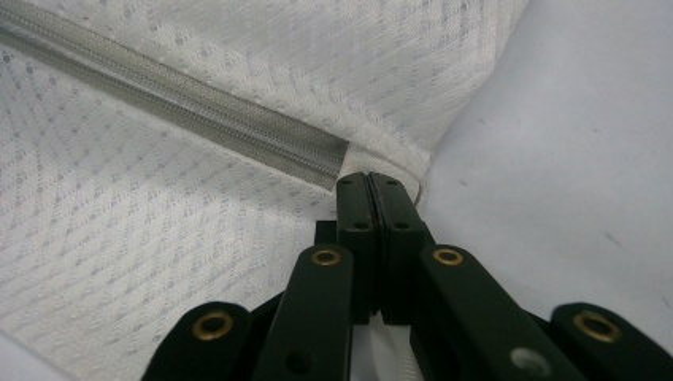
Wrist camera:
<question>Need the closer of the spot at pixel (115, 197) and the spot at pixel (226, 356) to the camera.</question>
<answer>The spot at pixel (226, 356).</answer>
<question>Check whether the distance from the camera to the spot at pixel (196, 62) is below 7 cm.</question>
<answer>No.</answer>
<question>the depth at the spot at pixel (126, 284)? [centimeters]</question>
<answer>10.8 cm.</answer>
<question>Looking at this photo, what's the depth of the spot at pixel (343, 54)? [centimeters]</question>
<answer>11.9 cm.</answer>
